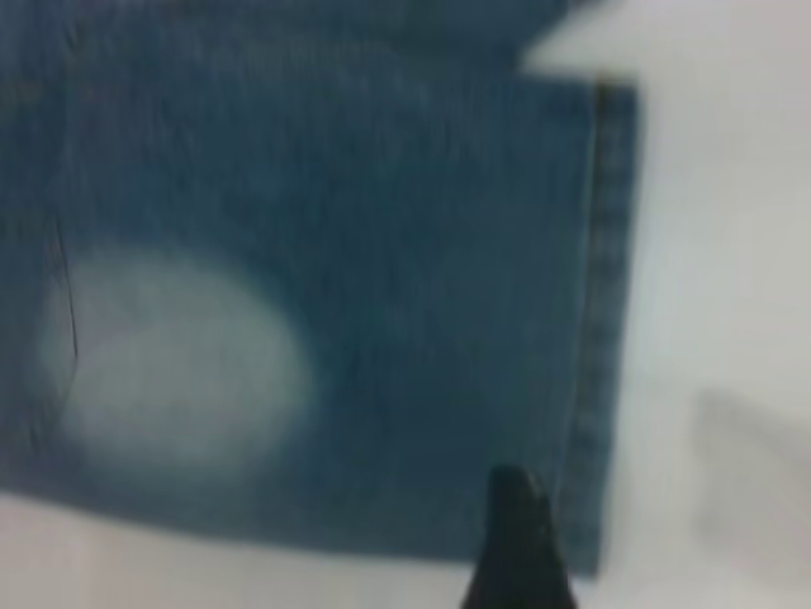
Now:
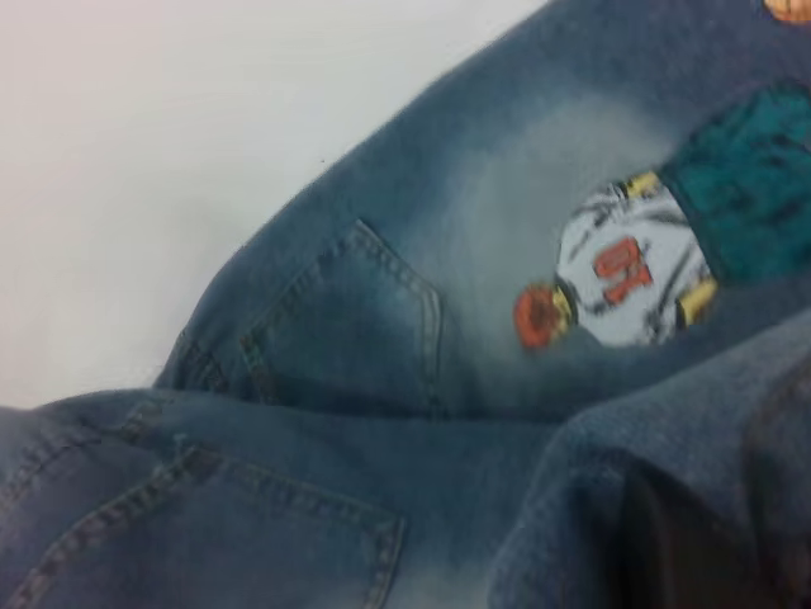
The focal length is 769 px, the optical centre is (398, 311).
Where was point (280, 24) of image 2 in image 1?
out of view
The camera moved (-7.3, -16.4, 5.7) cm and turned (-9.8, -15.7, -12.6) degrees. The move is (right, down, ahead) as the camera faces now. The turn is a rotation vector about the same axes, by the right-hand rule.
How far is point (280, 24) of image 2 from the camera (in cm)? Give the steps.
Match in image 1: out of view, so can't triangulate
Estimated depth ≈ 44.9 cm
